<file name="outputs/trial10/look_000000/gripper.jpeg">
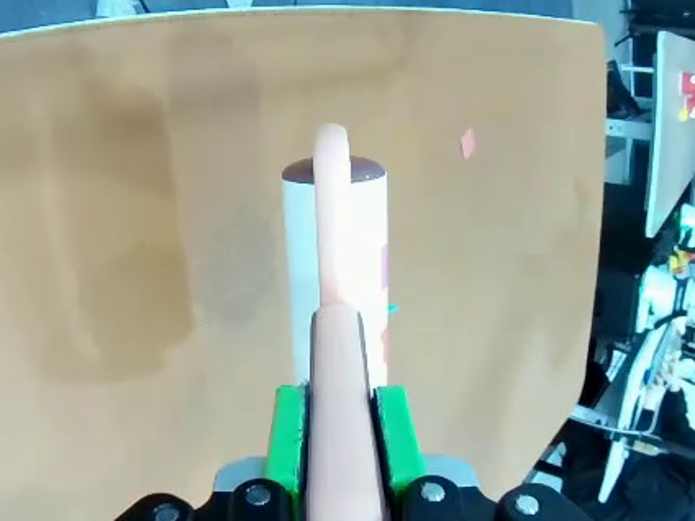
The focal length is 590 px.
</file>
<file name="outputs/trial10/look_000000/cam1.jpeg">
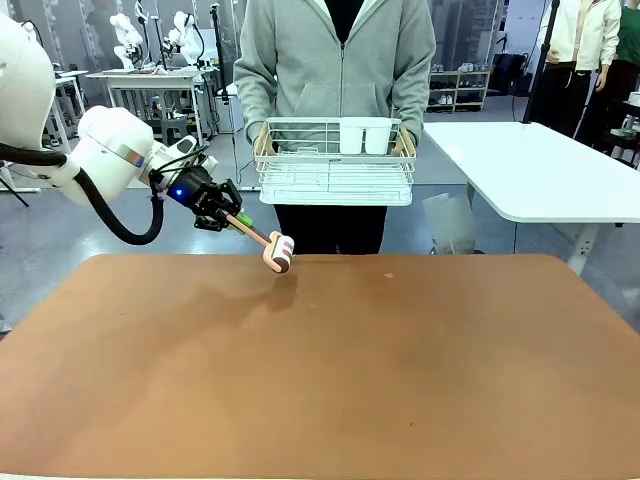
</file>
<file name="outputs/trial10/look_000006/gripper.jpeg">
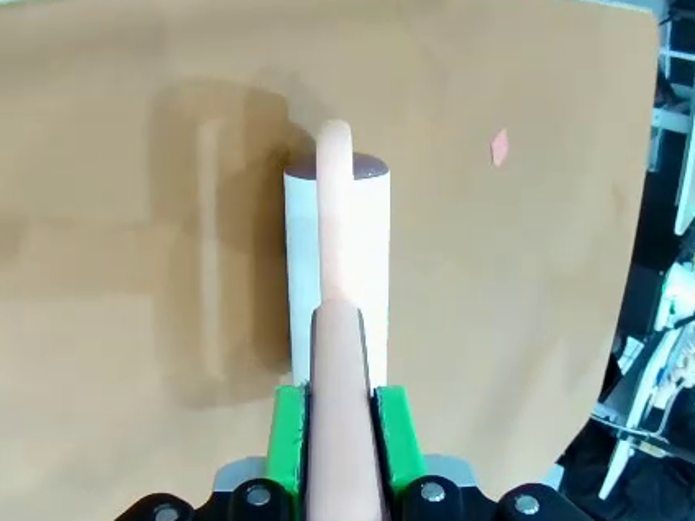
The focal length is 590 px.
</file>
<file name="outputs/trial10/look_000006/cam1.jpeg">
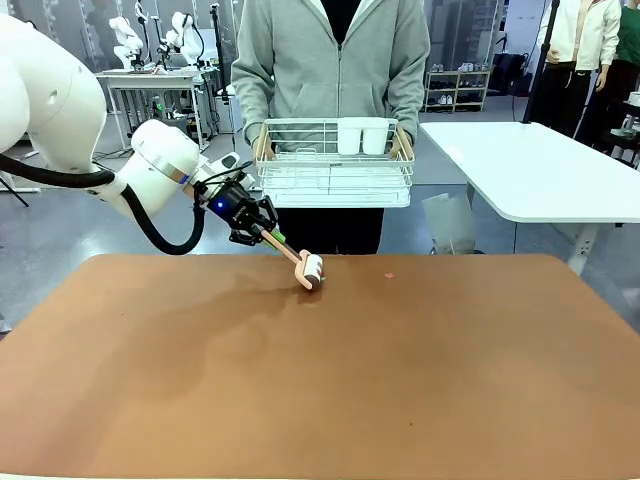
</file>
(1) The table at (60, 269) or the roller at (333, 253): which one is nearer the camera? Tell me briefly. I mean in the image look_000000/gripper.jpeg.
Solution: The roller is in front.
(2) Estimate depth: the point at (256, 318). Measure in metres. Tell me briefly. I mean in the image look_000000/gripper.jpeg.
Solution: Somewhere near 0.311 m.
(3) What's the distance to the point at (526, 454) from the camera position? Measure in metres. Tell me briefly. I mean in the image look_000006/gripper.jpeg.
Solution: I'd say 0.626 m.
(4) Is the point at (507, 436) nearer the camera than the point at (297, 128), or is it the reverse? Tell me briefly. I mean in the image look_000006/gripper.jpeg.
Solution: The point at (297, 128) is closer.
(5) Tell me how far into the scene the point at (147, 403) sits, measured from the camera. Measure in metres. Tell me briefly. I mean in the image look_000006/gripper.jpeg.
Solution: Its depth is about 0.216 m.
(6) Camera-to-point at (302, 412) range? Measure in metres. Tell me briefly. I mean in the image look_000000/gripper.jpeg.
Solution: The camera is 0.139 m from the point at (302, 412).
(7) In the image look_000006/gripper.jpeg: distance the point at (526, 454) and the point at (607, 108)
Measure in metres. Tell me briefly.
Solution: About 0.381 m apart.
